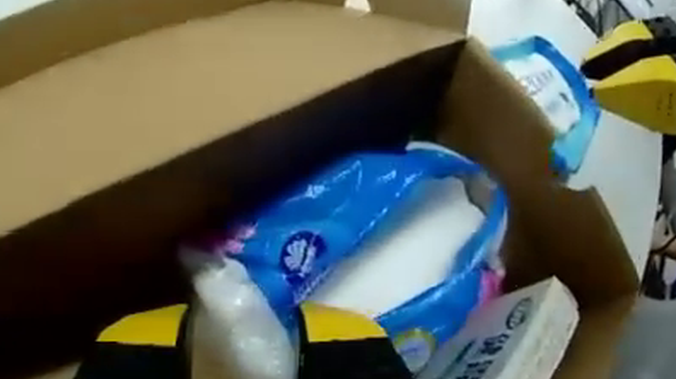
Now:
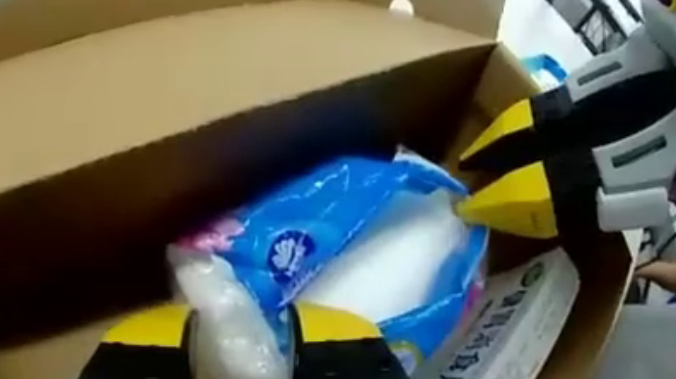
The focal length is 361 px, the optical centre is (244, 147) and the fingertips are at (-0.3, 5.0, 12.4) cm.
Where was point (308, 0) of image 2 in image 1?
[256, 9]
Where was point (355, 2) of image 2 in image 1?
[311, 3]
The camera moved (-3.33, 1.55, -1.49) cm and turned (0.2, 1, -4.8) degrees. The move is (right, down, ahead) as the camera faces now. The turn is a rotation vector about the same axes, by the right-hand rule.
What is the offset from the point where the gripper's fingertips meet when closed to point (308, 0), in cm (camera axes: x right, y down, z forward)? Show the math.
Match in image 1: (256, 9)
Lens distortion: small
Without the rotation = (256, 9) rotated by (-0.2, -1, 4.8) degrees = (261, 12)
Disparity in x = 261 − 308 = -47 px
Pixels from centre = 261 − 244 = 17 px
Depth = (focal length × move right − pixels from centre × move ahead) / disparity = (361 × (-3.33) − 17 × (-1.49)) / (-47) = (-1202.13 − (-25.33)) / (-47) = -1176.8 / (-47) = 25.0 cm
Right of the camera ≈ 4.7 cm
Down from the camera ≈ -10.9 cm
Offset = (right, down, depth) − fingertips = (4.7, -10.9, 25.0) − (-0.3, 5.0, 12.4) = (5.0, -15.9, 12.6) cm
Would the fingertips close on that exact spot? no
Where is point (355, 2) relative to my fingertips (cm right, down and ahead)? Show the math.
Match in image 1: (311, 3)
Lens distortion: too large to triangulate
Estimated depth ≈ 24.3 cm
Right of the camera ≈ 8.3 cm
Down from the camera ≈ -10.7 cm
Offset = (right, down, depth) − fingertips = (8.3, -10.7, 24.3) − (-0.3, 5.0, 12.4) = (8.6, -15.7, 11.9) cm
Would the fingertips close on that exact spot? no
